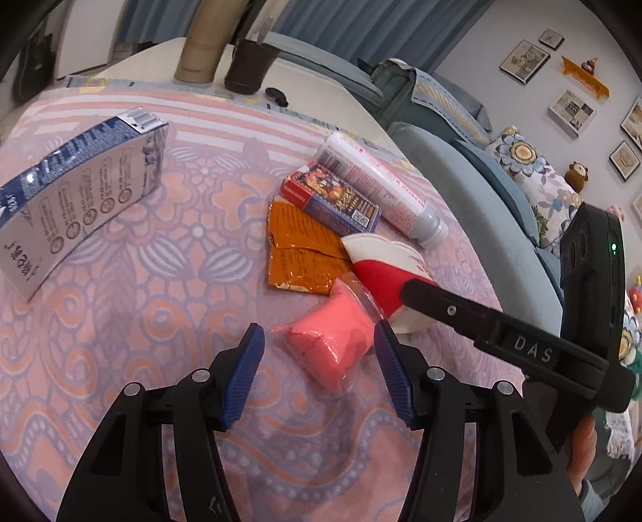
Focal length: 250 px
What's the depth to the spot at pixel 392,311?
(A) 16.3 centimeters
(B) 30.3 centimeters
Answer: (A) 16.3 centimeters
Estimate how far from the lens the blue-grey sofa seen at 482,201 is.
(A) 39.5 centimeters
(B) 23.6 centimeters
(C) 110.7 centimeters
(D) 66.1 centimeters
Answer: (D) 66.1 centimeters
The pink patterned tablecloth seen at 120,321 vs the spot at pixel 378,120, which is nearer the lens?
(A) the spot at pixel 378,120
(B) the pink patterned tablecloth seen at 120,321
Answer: (B) the pink patterned tablecloth seen at 120,321
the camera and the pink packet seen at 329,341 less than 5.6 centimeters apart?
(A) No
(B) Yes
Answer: (A) No
